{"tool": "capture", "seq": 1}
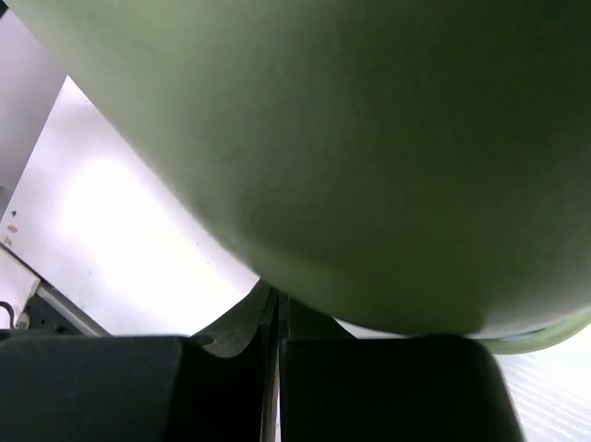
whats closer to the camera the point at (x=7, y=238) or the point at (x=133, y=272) The point at (x=133, y=272).
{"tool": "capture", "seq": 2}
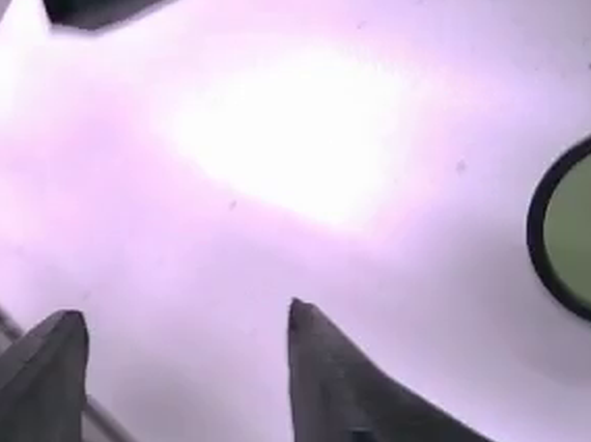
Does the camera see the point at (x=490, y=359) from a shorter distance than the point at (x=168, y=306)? Yes.
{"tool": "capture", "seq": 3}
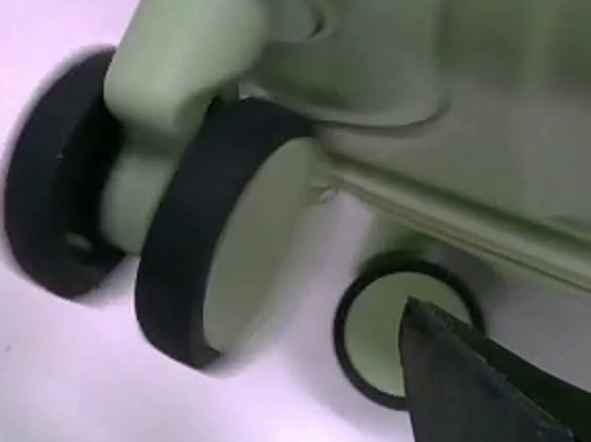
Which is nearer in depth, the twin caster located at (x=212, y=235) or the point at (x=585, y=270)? The twin caster located at (x=212, y=235).
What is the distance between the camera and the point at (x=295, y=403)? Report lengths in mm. Approx. 352 mm.
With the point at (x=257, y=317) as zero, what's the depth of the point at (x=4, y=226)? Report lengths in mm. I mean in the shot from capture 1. Approx. 448 mm.
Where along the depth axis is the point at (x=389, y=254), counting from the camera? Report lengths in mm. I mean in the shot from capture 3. Approx. 357 mm.
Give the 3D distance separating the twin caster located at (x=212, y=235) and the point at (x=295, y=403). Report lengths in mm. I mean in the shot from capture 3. Approx. 224 mm.
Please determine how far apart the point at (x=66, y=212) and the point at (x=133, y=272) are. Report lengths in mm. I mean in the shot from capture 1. Approx. 166 mm.
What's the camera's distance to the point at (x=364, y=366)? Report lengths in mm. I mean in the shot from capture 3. Approx. 346 mm.
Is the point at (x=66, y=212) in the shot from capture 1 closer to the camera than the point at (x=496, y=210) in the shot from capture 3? No.
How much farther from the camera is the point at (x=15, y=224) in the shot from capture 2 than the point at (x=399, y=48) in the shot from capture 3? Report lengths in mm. 334 mm.
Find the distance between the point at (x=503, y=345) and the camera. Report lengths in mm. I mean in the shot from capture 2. Approx. 277 mm.
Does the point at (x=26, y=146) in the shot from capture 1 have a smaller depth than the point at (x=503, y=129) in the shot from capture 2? No.
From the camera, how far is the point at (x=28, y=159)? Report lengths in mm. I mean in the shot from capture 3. Approx. 147 mm.
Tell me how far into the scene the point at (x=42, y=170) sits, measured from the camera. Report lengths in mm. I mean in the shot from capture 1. Approx. 524 mm.
